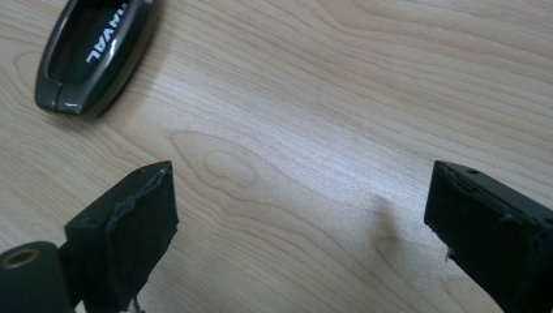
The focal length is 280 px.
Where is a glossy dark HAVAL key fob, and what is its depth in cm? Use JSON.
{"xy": [104, 28], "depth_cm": 14.1}
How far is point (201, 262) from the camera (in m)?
0.114
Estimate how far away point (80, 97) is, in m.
0.125
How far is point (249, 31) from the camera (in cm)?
14.9
